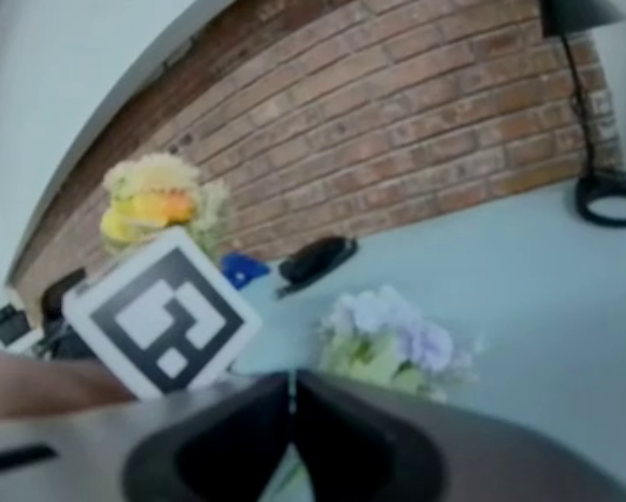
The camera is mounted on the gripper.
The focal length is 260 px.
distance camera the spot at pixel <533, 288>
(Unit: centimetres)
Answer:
Around 27.9 centimetres.
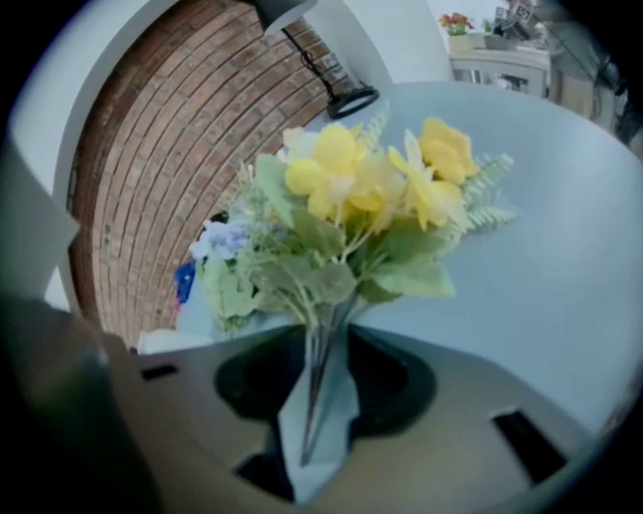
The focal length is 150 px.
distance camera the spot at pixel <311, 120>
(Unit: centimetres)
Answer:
Around 44.5 centimetres.
